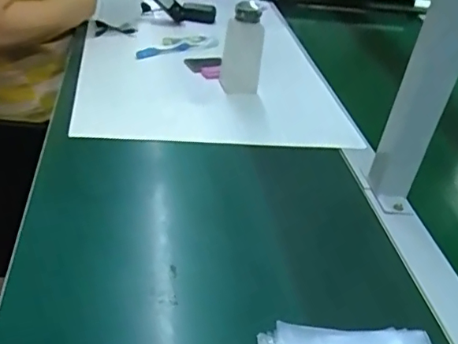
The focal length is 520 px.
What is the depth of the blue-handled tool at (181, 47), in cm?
95.2
